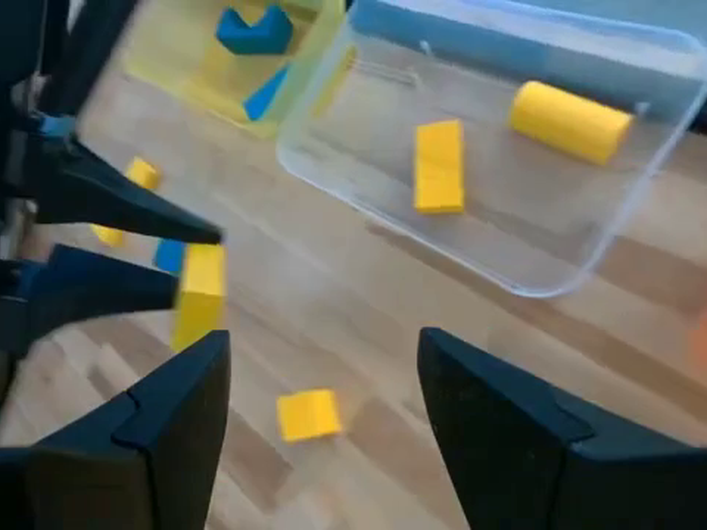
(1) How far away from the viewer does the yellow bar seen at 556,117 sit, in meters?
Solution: 0.283 m
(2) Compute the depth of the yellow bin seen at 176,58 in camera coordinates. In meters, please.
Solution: 0.519 m
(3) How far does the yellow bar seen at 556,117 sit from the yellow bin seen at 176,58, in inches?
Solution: 15.4 in
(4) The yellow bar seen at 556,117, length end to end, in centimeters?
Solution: 6.3 cm
